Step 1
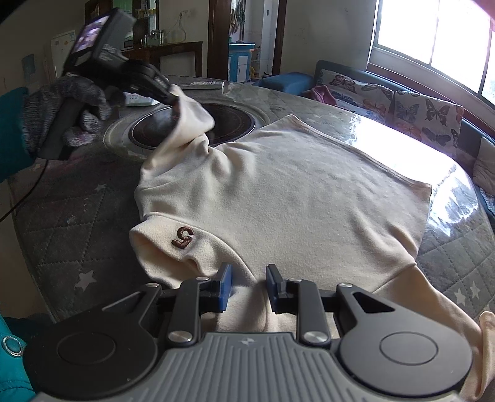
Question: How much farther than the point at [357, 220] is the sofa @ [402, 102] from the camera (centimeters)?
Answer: 107.7

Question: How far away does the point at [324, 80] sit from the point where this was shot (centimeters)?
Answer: 153.2

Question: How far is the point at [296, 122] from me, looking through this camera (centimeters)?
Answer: 39.0

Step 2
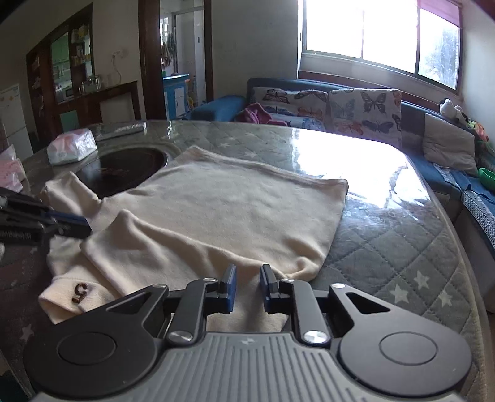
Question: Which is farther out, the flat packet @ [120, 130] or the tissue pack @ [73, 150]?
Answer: flat packet

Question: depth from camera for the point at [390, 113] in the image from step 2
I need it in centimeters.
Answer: 142.3

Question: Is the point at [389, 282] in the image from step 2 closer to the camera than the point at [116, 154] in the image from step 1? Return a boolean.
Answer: True

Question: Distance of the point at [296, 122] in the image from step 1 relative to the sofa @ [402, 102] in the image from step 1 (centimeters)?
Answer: 156.6

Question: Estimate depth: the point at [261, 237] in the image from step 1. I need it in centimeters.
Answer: 20.0

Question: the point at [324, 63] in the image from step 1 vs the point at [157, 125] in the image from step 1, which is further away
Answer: point at [324, 63] in the image from step 1

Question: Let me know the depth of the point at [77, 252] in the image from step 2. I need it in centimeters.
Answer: 20.4

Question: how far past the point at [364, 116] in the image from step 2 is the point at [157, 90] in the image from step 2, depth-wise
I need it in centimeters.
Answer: 76.5

